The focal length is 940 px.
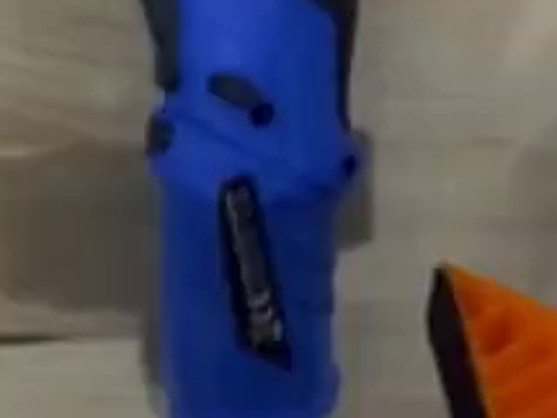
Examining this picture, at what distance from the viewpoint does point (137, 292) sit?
27.7cm

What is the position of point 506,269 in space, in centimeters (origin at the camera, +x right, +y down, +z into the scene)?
(6.7, 1.8, 29.1)

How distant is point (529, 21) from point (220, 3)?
0.096m

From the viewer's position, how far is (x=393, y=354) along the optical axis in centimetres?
29.2

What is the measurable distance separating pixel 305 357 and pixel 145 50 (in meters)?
0.095

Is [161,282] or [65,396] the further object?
[65,396]

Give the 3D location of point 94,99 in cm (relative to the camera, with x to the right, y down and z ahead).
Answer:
(-5.2, -3.1, 26.3)

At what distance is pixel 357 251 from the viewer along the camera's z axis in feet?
0.930

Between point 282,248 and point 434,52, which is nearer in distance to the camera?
point 282,248

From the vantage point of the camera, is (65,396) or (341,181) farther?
(65,396)

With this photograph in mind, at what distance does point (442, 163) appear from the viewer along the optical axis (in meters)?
0.281

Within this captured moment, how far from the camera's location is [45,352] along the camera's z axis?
0.909 ft

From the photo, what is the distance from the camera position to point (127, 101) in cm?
26.4

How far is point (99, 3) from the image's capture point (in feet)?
0.844

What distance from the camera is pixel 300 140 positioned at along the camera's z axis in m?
0.234

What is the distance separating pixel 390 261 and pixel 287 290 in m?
0.054

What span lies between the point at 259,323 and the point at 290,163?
0.135 ft
